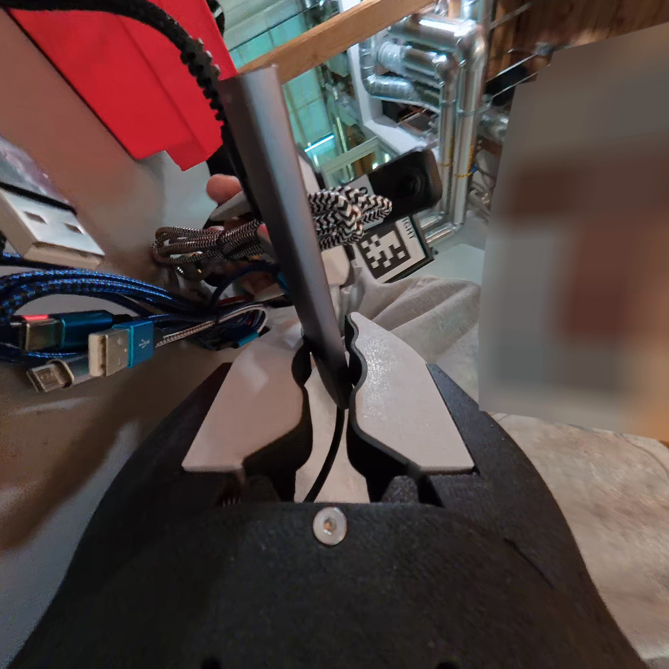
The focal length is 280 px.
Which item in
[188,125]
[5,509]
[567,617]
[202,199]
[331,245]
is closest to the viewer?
[567,617]

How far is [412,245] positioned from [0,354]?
100.3 centimetres

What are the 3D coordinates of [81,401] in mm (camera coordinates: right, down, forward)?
(-83, 22, 93)

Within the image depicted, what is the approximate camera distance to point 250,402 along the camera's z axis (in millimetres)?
79

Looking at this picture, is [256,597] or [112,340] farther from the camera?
[112,340]

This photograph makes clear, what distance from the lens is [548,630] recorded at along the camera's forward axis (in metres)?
0.039

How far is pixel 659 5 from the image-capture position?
174.2 cm

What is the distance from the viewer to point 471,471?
0.204ft

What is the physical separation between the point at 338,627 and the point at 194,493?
3.6cm

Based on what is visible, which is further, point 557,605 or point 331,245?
point 331,245

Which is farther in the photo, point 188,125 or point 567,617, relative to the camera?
point 188,125

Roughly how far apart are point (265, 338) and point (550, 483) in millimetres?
296

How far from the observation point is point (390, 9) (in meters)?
2.174

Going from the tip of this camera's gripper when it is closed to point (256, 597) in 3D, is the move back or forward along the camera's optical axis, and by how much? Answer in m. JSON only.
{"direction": "back", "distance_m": 0.102}

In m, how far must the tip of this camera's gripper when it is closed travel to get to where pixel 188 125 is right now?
0.198

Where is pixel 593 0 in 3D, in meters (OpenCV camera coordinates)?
(1.842, -2.373, 1.996)

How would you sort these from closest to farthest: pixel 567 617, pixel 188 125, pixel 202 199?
pixel 567 617
pixel 188 125
pixel 202 199

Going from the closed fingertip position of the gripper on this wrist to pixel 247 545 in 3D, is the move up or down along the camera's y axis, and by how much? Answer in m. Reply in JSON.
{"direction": "down", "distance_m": 0.045}

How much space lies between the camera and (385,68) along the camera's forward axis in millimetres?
3336

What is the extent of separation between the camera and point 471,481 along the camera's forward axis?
0.199 feet

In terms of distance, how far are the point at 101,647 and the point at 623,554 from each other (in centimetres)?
33.4

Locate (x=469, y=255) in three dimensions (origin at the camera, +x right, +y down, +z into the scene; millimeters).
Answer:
(1514, -885, 3147)

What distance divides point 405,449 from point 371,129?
4632 millimetres

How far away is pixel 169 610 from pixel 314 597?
2.1 cm

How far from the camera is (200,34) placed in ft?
0.589

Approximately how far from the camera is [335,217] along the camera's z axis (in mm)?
110

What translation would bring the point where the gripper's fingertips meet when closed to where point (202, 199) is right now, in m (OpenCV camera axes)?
(-0.176, -0.174, 0.236)
